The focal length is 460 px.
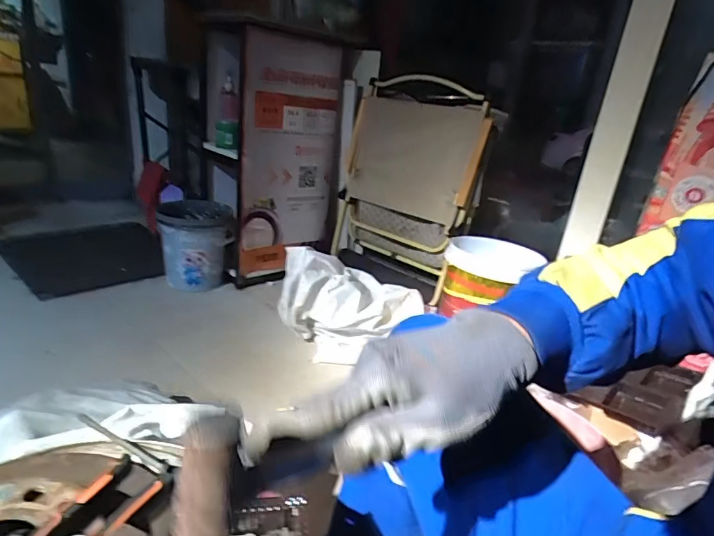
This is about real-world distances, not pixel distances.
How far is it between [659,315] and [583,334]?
67 mm

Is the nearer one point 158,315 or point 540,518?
point 540,518

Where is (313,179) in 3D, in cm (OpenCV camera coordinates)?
(-16.7, -33.5, 174.5)

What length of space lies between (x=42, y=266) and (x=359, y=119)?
1.186 m

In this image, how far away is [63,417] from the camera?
0.716m

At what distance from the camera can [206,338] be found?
1.373 meters

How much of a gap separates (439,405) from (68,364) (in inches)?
47.82

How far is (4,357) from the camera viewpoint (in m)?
1.103

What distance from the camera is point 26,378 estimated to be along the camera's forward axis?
1.096 metres

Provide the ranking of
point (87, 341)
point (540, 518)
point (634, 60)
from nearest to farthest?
1. point (540, 518)
2. point (634, 60)
3. point (87, 341)

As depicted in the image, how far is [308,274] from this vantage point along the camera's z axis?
4.195 ft

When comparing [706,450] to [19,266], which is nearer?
[706,450]

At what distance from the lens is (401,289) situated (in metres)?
1.396

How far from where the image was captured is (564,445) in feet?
1.358

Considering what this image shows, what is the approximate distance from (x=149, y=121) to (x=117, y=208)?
0.659m

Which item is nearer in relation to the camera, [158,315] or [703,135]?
[703,135]

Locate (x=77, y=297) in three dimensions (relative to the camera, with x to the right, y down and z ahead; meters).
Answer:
(-0.864, 0.091, 1.416)

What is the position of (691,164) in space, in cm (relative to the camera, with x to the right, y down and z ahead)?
(71.0, -22.0, 97.4)

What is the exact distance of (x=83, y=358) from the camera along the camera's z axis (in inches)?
46.77

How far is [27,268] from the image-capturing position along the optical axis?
1.526 metres

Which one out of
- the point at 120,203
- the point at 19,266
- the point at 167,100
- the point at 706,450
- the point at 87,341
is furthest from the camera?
the point at 120,203

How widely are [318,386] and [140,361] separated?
19.22 inches

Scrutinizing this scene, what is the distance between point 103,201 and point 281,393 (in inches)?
66.66
